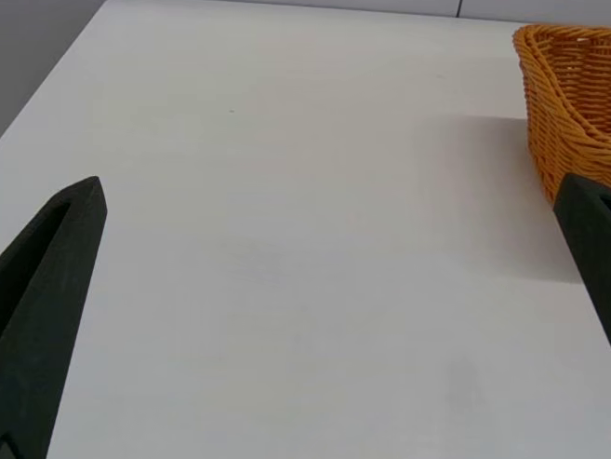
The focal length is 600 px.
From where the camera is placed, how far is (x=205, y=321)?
34.7 cm

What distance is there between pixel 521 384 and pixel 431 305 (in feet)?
0.222

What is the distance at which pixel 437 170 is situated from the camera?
1.567 feet

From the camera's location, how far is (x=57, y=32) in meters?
0.729

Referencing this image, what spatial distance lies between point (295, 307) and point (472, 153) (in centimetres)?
23.0

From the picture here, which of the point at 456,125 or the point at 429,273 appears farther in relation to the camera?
the point at 456,125

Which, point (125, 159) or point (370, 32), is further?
point (370, 32)

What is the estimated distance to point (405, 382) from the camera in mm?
327

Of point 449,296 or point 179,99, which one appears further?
point 179,99

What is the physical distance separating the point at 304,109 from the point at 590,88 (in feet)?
0.818

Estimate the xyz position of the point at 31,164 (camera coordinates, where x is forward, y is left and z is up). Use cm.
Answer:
(44.0, 20.4, 4.8)

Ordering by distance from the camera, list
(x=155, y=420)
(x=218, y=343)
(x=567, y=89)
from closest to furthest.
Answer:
1. (x=155, y=420)
2. (x=218, y=343)
3. (x=567, y=89)

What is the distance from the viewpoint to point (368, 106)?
21.32 inches

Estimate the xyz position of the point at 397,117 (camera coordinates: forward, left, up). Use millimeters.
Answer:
(531, -81, 99)

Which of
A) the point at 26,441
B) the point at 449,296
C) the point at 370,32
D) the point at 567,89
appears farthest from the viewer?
the point at 370,32

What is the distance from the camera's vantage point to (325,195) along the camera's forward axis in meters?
0.441

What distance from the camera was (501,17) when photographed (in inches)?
28.02

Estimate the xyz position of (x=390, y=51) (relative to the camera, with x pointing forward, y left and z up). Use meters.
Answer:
(0.631, -0.089, 0.188)

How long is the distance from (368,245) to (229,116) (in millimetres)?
185

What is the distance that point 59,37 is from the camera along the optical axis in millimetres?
733

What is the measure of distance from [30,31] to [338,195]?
0.511 meters

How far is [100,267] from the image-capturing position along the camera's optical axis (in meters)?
0.367

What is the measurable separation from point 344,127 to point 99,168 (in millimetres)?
204
